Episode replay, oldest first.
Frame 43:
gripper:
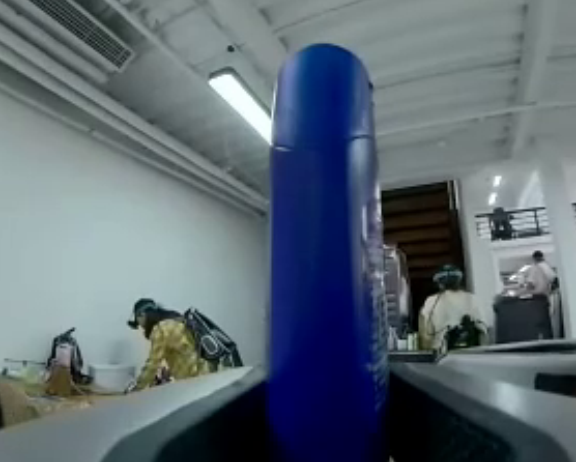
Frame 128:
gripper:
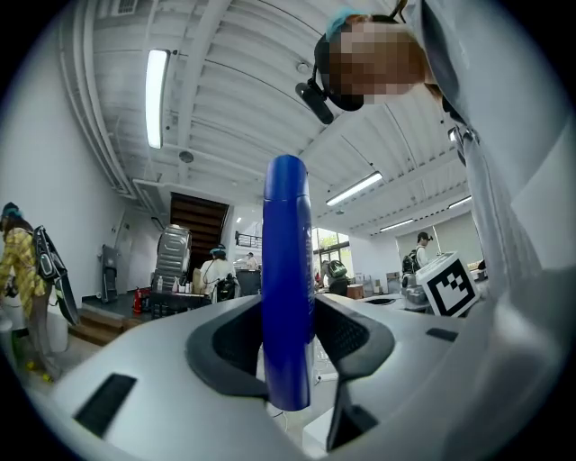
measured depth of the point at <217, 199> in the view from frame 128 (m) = 2.6
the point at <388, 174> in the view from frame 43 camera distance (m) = 3.3
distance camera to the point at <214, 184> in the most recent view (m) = 2.5
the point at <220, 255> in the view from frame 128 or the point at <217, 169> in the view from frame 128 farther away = point at <217, 169> in the view from frame 128
